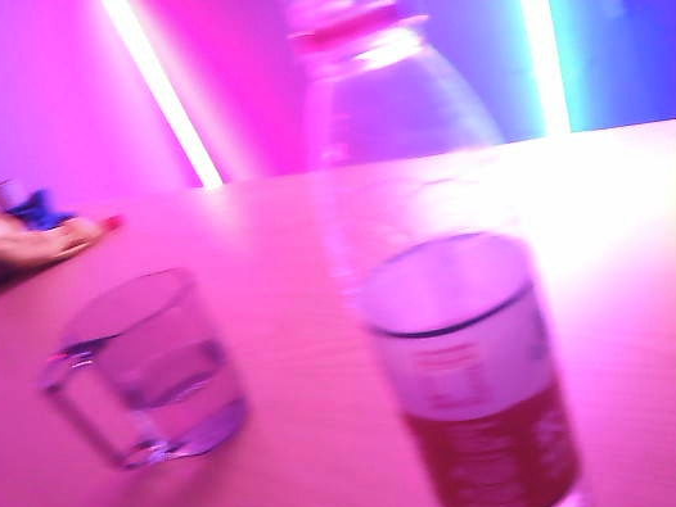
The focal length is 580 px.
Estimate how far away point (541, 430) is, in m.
0.202
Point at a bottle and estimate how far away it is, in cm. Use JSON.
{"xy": [431, 259], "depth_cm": 16.8}
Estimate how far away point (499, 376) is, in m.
0.185
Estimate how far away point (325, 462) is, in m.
0.337
